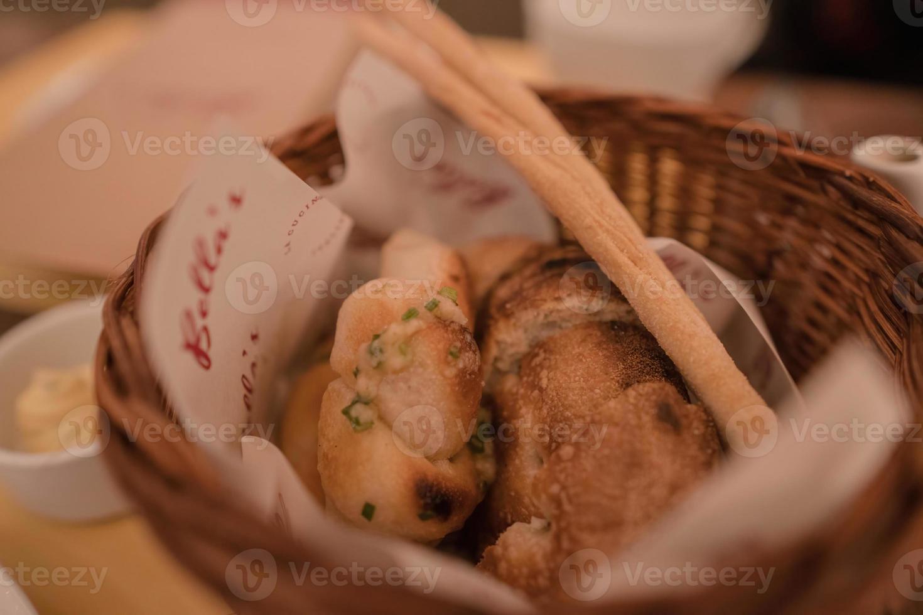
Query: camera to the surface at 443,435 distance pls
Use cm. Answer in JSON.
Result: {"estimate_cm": 21.6}
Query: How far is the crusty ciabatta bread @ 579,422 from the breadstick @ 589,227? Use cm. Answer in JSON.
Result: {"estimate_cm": 5.8}
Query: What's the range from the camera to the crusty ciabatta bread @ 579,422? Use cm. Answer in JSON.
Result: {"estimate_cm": 21.7}
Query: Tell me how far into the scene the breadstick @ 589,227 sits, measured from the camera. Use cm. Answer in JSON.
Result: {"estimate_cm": 24.1}
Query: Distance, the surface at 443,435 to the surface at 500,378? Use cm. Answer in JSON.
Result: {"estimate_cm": 4.0}
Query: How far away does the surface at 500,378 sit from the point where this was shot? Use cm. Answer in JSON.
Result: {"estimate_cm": 25.1}
